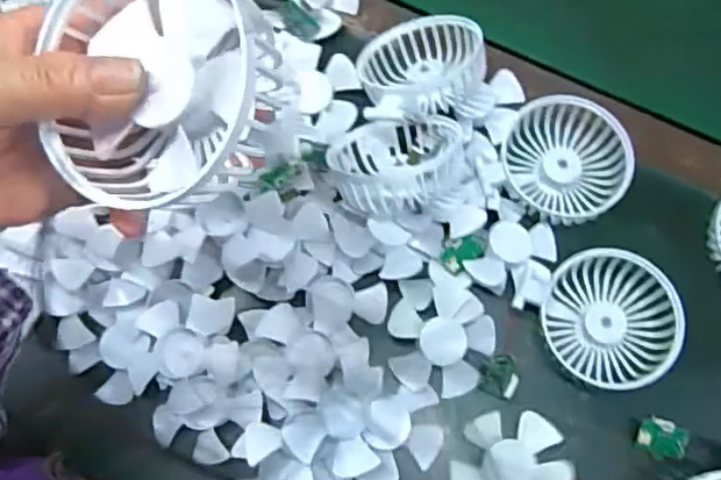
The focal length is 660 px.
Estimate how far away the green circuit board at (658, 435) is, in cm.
40.9
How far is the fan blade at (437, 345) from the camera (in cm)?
42.1
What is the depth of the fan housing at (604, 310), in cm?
42.2
